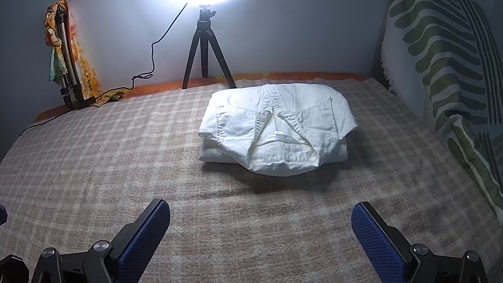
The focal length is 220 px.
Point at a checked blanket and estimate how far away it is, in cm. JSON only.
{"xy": [114, 174], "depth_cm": 31.6}
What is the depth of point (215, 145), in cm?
33.7
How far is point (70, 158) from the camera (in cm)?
34.0
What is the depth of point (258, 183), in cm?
31.8
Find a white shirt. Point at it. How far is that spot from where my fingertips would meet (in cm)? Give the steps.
Where the fingertips would meet: pixel (260, 197), depth ≈ 12.9 cm
White shirt: pixel (278, 128), depth ≈ 37.5 cm
Ahead = object depth - fingertip depth = 37.5 - 12.9 = 24.6 cm
Right of the fingertips ≈ 3.2 cm
Down from the fingertips ≈ -4.9 cm
Straight-line distance = √(ahead² + right² + down²) = √(24.6² + 3.2² + (-4.9)²) = 25.3 cm
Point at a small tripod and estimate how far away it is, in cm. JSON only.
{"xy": [203, 49], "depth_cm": 54.0}
